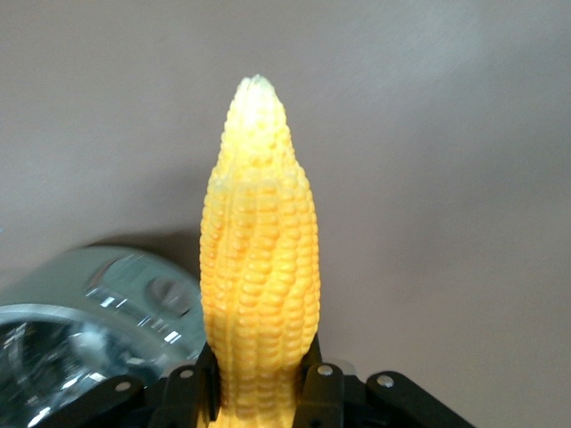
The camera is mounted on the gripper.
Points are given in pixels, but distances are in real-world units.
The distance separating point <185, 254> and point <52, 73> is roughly 21.6 cm.
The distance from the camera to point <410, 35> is 31.5 cm.
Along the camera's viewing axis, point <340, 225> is 36.4 cm out.
